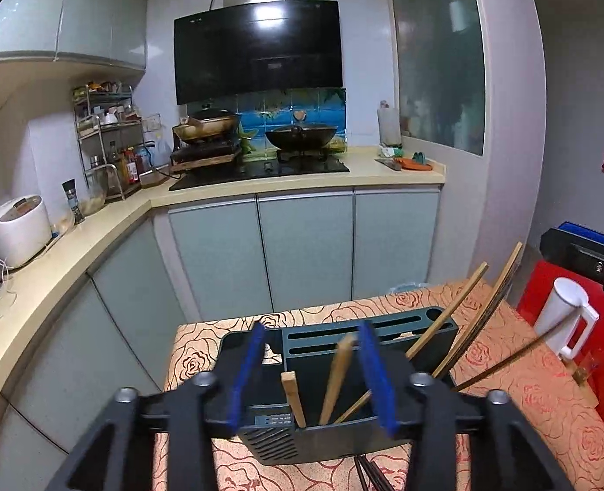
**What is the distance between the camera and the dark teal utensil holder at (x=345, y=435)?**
About 196 millimetres

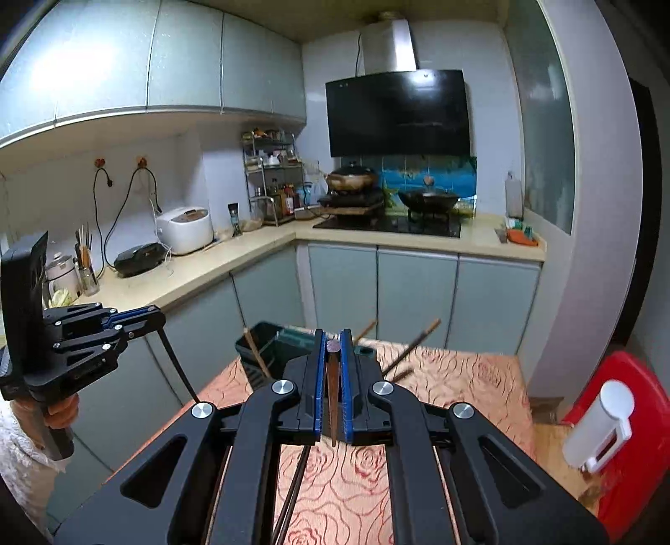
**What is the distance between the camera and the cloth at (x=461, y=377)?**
About 457 millimetres

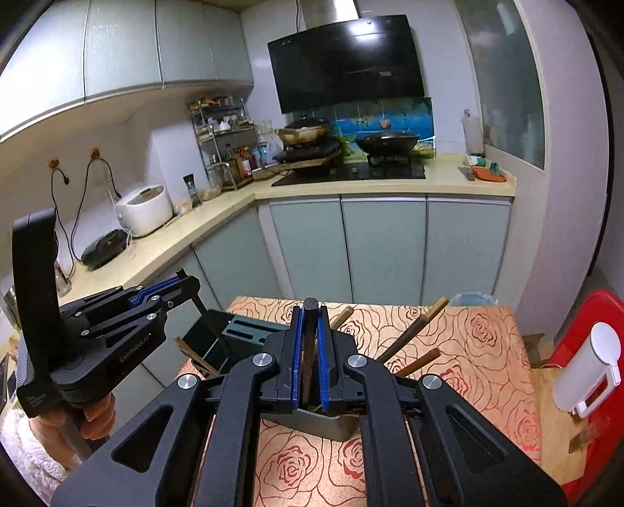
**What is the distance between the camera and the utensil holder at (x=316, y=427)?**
About 238 millimetres

